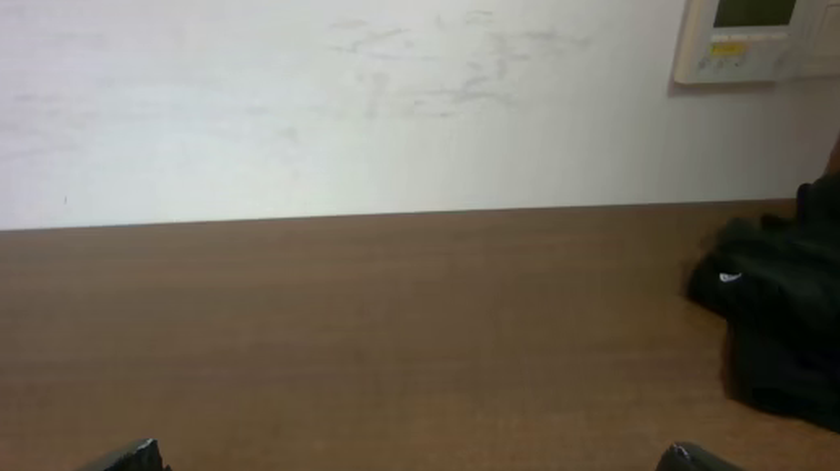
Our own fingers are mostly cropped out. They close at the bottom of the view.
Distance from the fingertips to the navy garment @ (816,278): 17.5 in.
